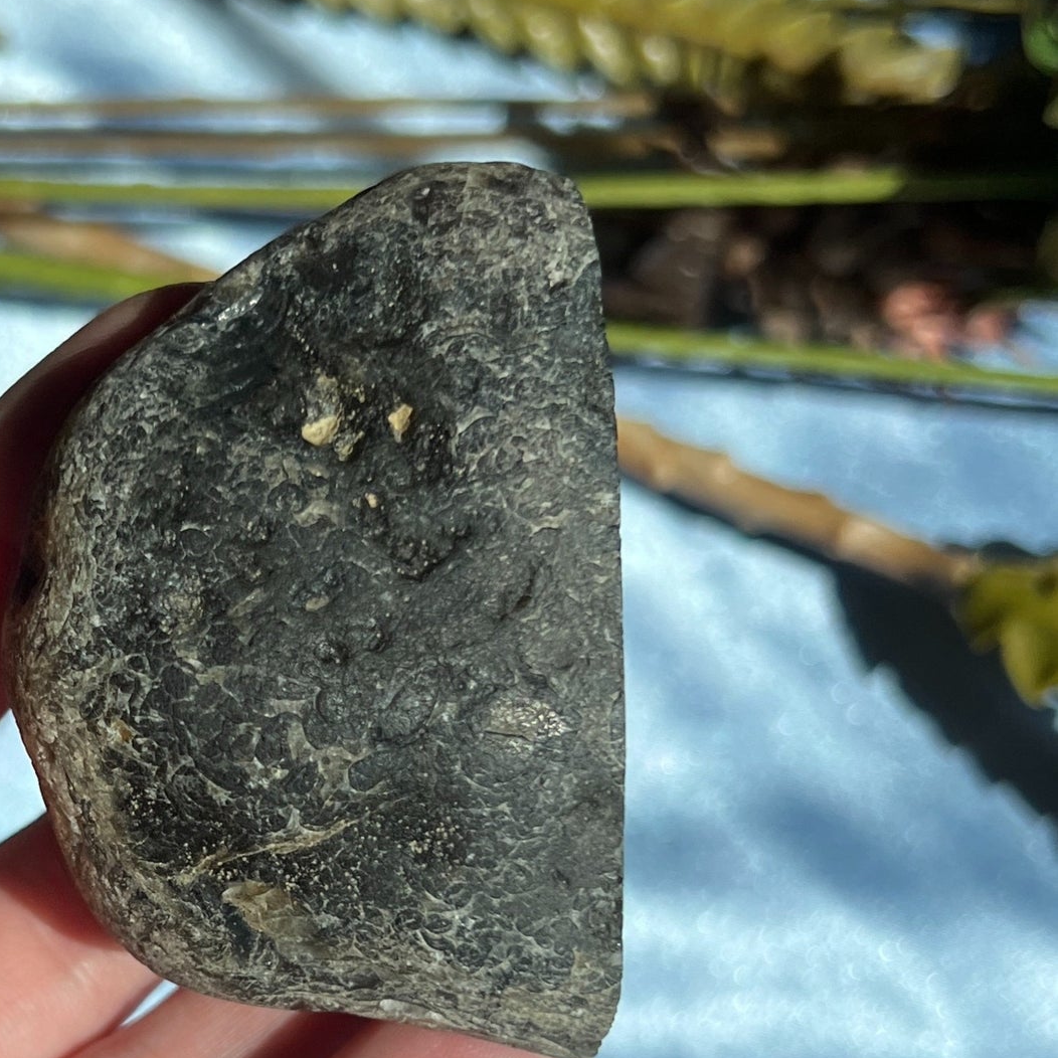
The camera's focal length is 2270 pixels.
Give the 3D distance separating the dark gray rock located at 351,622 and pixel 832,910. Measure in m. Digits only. 0.099
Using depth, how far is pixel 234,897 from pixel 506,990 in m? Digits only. 0.023
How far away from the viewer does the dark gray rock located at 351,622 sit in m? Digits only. 0.180
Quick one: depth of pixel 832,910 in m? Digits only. 0.255
